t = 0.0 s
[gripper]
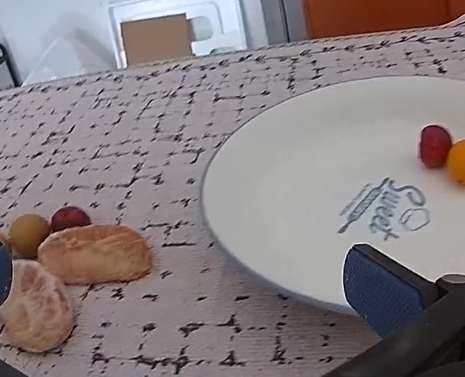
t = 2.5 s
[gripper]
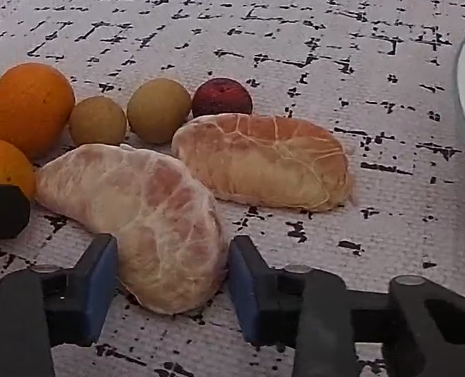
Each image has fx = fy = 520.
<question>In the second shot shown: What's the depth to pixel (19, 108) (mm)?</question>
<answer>About 198 millimetres.</answer>
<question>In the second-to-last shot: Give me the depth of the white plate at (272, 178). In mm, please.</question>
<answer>315 millimetres, roughly.</answer>
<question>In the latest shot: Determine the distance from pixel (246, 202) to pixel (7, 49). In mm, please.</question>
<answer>About 193 millimetres apart.</answer>
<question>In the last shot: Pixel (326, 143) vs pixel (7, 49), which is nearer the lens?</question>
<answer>I'd say pixel (326, 143).</answer>
